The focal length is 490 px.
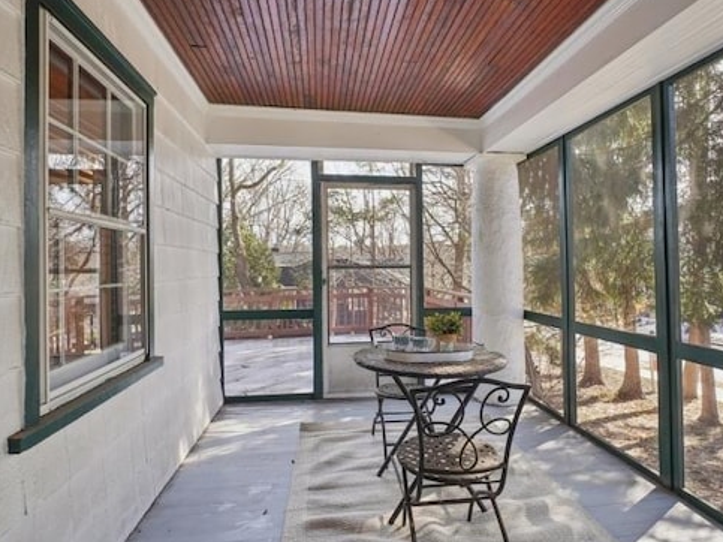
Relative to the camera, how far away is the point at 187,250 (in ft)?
12.5

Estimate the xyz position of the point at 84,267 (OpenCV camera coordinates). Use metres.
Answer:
(-1.22, -0.02, 2.26)

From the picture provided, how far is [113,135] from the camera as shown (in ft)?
8.37

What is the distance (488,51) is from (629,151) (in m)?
1.18

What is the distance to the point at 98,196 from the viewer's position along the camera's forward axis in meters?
2.37

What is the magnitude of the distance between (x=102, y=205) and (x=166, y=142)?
103cm

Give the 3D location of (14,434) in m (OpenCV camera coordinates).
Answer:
(-1.09, 0.52, 1.62)

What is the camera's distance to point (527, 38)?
3.08 m

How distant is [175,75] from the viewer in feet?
11.6

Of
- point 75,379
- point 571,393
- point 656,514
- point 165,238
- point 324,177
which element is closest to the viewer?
point 75,379

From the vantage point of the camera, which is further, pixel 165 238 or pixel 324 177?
pixel 324 177

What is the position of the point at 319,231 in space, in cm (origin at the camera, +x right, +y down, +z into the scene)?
(-43, -42, 517)

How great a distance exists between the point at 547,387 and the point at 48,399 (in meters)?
3.96

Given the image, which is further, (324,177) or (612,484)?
(324,177)

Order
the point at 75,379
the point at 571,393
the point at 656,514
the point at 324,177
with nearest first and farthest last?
the point at 75,379, the point at 656,514, the point at 571,393, the point at 324,177

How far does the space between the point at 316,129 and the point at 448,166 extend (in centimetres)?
162

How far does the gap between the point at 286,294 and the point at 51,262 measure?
3228 mm

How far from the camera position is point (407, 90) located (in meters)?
4.02

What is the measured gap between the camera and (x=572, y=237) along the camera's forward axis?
3.98m

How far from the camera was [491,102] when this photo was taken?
14.0 feet

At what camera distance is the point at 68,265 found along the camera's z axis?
2.10 meters

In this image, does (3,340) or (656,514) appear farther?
(656,514)

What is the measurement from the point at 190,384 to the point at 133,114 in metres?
1.99
